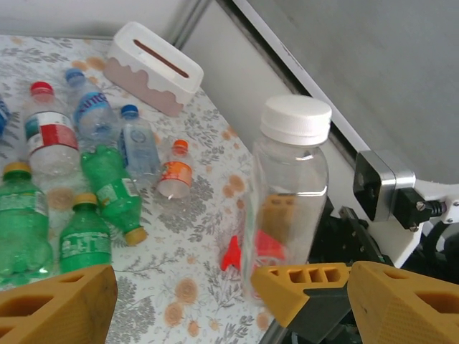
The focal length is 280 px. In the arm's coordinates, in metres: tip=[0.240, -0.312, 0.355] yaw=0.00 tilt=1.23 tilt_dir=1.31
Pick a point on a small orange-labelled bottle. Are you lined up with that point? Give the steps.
Small orange-labelled bottle: pixel (174, 174)
Spot straight below the gripper: below the picture
Offset right in the picture ≈ 0.082 m
Offset up in the picture ≈ 0.279 m
Picture right, in the arm's axes = (cos(yaw), sin(yaw)) = (cos(0.00), sin(0.00)) = (1.000, 0.000)
Picture up, in the arm's axes = (-sin(yaw), cos(yaw)) = (0.000, 1.000)
Move = offset right × picture right + offset up × picture up = 0.082 × (1.000, 0.000) + 0.279 × (0.000, 1.000) = (0.082, 0.279) m
Target = tip + move = (0.240, -0.312) + (0.082, 0.279) = (0.322, -0.033) m
Distance to move = √(0.082² + 0.279²) = 0.291 m
Lined up (within 0.02 m)? 0.291 ≥ 0.02, so no
